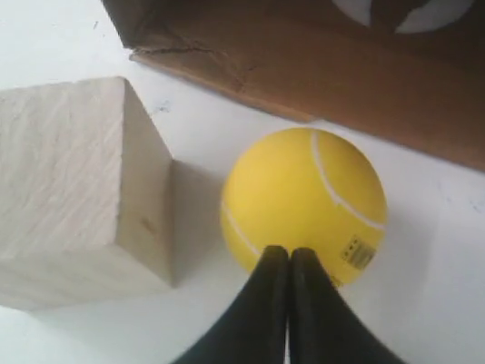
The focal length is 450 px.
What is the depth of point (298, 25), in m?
0.245
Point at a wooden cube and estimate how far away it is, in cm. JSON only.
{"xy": [85, 159], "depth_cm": 14.0}
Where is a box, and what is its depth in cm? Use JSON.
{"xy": [301, 41], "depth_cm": 23.9}
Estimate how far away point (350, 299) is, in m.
0.177
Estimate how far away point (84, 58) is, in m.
0.240
